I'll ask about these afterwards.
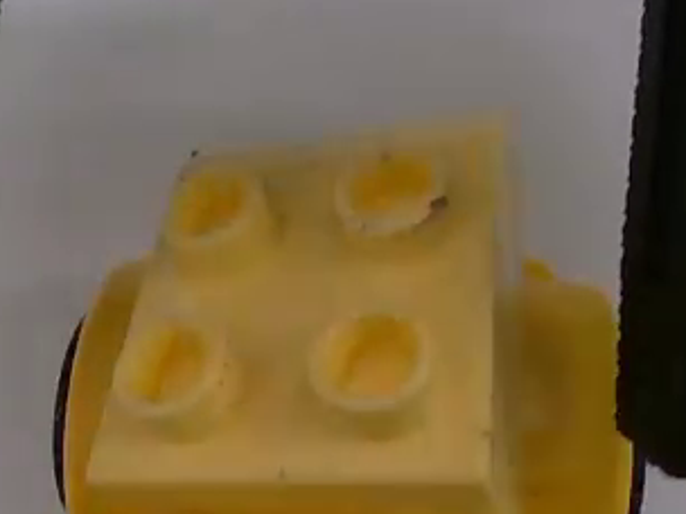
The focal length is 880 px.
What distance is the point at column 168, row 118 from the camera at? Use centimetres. 15.4 cm.
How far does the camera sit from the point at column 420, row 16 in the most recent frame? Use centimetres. 17.2 cm.
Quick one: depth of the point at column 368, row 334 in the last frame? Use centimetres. 7.1 cm.
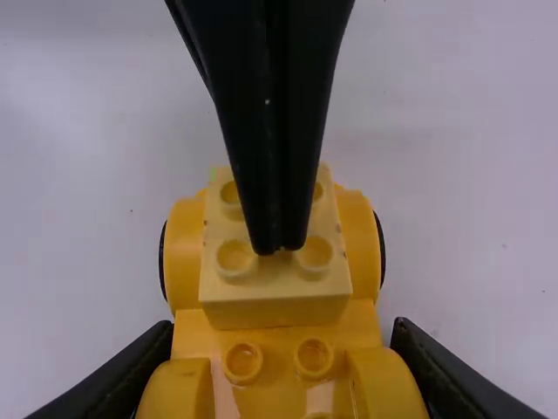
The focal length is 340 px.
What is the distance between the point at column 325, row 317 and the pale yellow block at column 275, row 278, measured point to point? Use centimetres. 1.7 cm.
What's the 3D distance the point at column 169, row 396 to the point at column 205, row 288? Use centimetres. 2.2 cm.
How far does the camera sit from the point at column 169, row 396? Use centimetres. 6.6 cm.
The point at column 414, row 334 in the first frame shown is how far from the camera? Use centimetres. 6.9 cm.
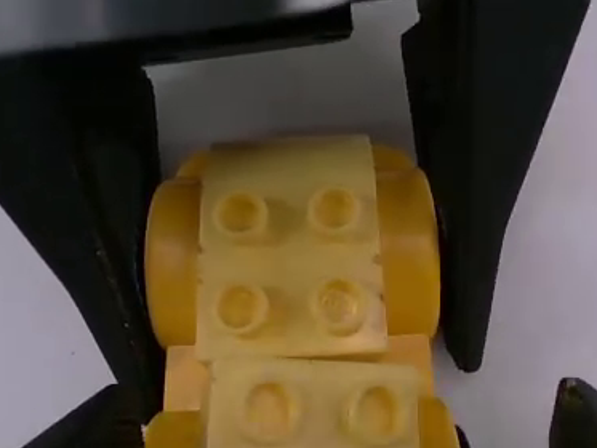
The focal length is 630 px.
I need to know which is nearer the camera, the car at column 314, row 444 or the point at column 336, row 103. The car at column 314, row 444.
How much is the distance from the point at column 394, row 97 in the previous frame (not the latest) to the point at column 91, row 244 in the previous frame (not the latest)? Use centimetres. 14.8 cm.
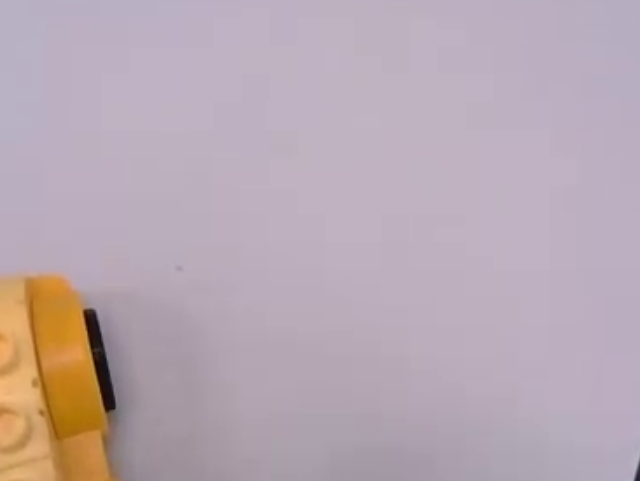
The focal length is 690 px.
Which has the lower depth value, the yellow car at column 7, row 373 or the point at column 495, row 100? The yellow car at column 7, row 373.
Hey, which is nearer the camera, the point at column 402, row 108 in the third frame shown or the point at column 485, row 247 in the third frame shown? The point at column 485, row 247 in the third frame shown.
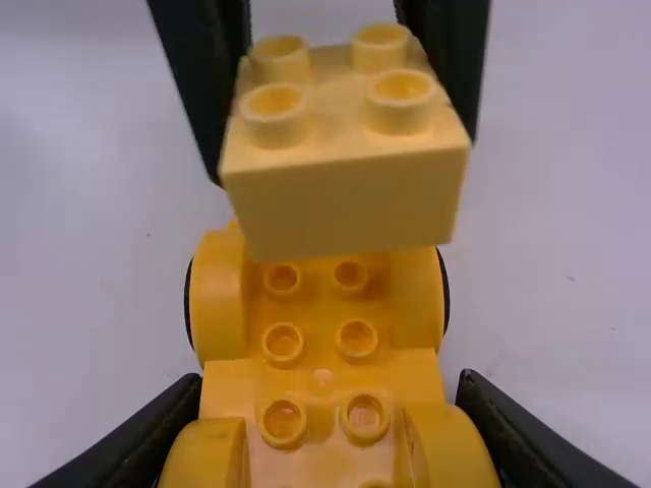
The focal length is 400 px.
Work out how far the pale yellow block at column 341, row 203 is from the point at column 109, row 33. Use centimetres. 22.6 cm.
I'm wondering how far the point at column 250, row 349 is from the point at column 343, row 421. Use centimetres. 2.5 cm.
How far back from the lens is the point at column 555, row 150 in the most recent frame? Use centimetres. 15.8 cm.
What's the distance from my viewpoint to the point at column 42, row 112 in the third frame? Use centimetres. 9.6 cm.
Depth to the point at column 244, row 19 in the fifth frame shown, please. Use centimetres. 8.4 cm.
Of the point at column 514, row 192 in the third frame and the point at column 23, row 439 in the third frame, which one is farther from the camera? The point at column 23, row 439 in the third frame.
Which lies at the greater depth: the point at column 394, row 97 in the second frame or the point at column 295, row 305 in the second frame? The point at column 394, row 97 in the second frame.
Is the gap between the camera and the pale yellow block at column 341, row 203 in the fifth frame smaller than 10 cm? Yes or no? Yes.
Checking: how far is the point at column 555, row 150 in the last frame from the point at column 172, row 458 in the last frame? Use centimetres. 16.7 cm.
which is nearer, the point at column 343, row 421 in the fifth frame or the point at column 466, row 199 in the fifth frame The point at column 343, row 421 in the fifth frame.
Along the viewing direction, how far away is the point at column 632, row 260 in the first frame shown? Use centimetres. 7.0 cm.
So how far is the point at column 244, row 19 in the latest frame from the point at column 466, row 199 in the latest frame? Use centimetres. 9.4 cm.
